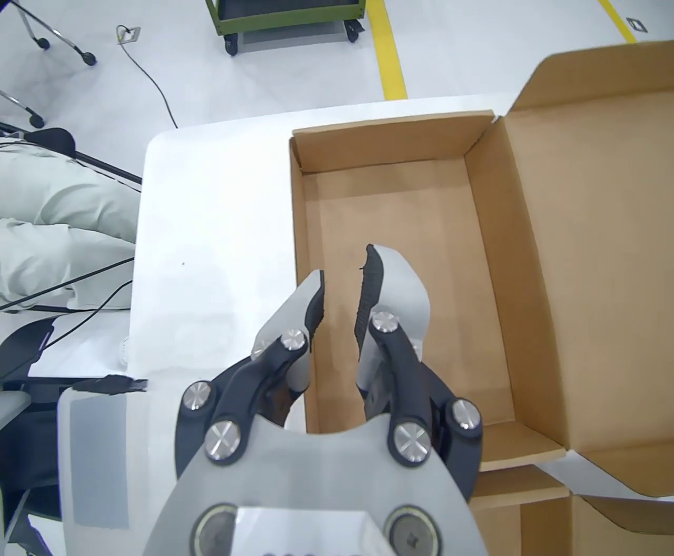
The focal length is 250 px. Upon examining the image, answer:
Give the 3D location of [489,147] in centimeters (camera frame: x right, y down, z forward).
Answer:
(16.4, -12.3, 25.1)

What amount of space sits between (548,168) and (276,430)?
290 millimetres

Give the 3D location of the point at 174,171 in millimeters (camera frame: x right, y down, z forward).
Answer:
(-209, -127, 330)

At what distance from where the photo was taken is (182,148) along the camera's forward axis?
0.336 m

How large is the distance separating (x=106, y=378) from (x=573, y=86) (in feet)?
1.526

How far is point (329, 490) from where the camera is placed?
0.050m

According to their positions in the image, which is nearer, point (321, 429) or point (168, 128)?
point (321, 429)

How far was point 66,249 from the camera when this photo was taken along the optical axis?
1.376 ft

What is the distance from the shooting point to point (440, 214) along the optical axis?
285 millimetres

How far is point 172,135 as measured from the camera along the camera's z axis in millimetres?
342

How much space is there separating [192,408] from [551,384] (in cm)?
26.0

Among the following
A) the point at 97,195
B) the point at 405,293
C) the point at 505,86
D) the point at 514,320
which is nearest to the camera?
the point at 405,293

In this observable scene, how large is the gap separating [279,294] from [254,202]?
11.9 cm

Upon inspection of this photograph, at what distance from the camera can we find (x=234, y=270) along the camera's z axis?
0.296 meters

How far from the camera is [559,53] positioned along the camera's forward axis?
0.182 m

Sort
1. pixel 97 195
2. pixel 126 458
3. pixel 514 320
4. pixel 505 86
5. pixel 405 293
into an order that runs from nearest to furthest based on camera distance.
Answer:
pixel 405 293 < pixel 514 320 < pixel 126 458 < pixel 97 195 < pixel 505 86

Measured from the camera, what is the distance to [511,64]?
3.505 feet

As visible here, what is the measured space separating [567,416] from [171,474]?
377 millimetres

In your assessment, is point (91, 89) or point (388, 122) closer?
point (388, 122)

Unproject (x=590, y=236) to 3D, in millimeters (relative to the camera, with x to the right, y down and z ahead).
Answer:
(217, -25, 196)

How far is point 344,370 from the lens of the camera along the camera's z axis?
0.850 ft

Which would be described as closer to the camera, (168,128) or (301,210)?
(301,210)

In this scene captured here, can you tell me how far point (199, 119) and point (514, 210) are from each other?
1251 mm
